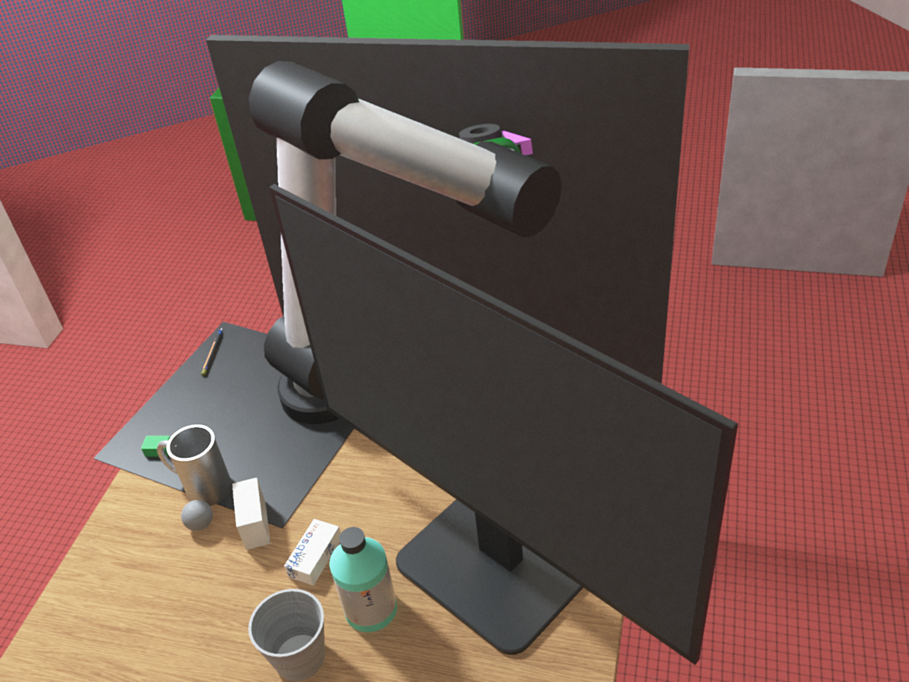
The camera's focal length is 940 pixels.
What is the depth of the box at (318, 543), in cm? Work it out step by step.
Physical size ≈ 8.5 cm
Opposite edges: (296, 579), (330, 524)
Size in the image = √((330 − 296)² + (579 − 524)²) = 65 px
Depth = focal length × physical size ÷ size in the image = 940 × 8.5 ÷ 65 = 122.9 cm
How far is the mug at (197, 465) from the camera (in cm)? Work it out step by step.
Physical size ≈ 11.7 cm
Opposite edges: (177, 431), (219, 501)
Size in the image = √((219 − 177)² + (501 − 431)²) = 82 px
Depth = focal length × physical size ÷ size in the image = 940 × 11.7 ÷ 82 = 134.1 cm
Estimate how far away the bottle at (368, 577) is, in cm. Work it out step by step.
Physical size ≈ 6.5 cm
Opposite edges: (335, 586), (389, 572)
Size in the image = √((389 − 335)² + (586 − 572)²) = 56 px
Depth = focal length × physical size ÷ size in the image = 940 × 6.5 ÷ 56 = 109.1 cm
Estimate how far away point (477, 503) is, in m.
1.153
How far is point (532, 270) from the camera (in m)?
1.745
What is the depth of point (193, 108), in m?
3.885
